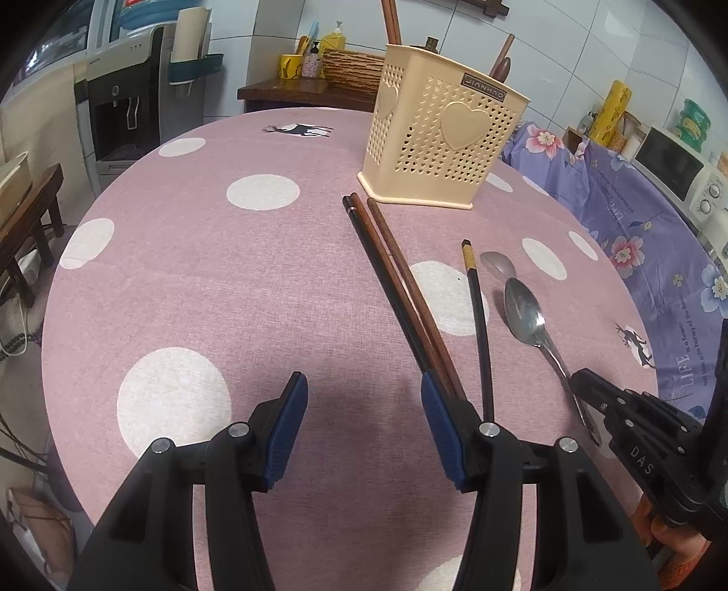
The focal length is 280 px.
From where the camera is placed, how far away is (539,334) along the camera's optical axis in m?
0.189

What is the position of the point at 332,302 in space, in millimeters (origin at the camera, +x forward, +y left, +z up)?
(175, 20, 2)

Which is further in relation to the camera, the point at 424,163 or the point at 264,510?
the point at 424,163

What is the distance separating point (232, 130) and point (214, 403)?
40.0 cm

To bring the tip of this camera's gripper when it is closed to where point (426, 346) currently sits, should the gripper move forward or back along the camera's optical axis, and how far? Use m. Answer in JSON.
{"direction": "forward", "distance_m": 0.033}

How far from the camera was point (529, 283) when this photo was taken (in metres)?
0.240

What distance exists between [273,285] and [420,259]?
117mm

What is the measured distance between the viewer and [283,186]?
0.811 feet

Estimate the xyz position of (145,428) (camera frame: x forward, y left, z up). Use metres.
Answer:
(0.098, 0.111, -0.062)

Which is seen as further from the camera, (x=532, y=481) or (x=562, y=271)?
(x=562, y=271)

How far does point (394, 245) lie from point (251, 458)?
185mm

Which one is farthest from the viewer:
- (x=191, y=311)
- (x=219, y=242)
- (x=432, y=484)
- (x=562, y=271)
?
(x=562, y=271)

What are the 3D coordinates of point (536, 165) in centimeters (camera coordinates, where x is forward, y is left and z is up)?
(64.1, -51.2, 41.7)

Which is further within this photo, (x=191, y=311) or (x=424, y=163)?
(x=424, y=163)

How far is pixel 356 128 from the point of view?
1.352ft

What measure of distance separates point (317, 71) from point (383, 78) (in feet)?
2.962

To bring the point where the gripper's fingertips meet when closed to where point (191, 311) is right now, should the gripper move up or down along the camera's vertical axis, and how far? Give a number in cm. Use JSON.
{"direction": "up", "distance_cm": 3.1}

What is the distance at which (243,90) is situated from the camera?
583 mm

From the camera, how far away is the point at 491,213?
0.314 m

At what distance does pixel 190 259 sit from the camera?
168 mm

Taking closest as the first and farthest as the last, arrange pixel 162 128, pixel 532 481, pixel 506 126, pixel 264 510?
pixel 532 481 → pixel 264 510 → pixel 506 126 → pixel 162 128

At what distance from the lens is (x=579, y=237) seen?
38.1cm

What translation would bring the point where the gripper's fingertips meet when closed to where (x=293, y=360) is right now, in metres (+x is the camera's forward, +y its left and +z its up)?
(0.014, 0.038, 0.005)

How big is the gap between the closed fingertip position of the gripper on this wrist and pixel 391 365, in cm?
3.0

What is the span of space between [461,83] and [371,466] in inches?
10.95

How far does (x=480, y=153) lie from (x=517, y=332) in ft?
0.600

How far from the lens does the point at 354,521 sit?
100mm
